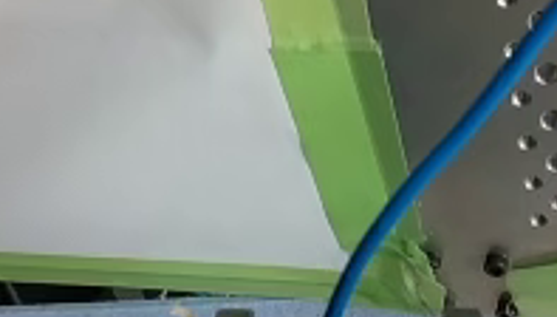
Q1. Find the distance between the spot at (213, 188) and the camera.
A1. Approximately 0.403 metres

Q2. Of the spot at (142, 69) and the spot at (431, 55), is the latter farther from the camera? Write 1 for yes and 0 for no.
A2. 0

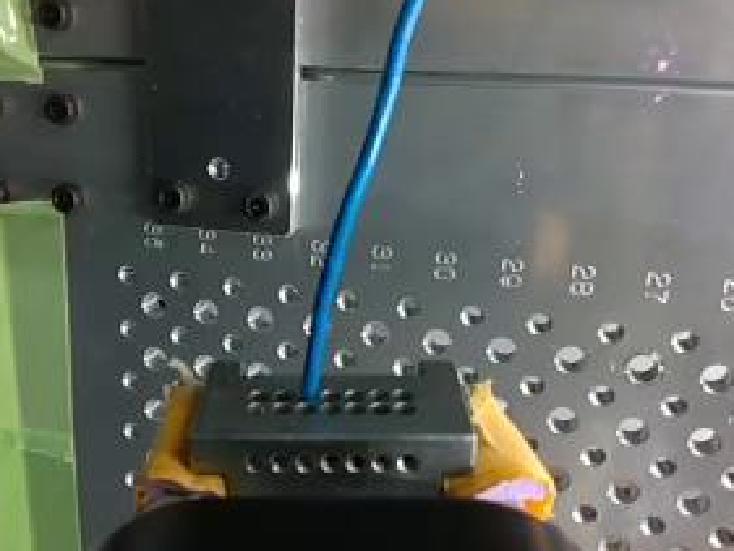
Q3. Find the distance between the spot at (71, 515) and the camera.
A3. Approximately 0.302 metres

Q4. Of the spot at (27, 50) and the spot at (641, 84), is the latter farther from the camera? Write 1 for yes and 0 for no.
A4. 0

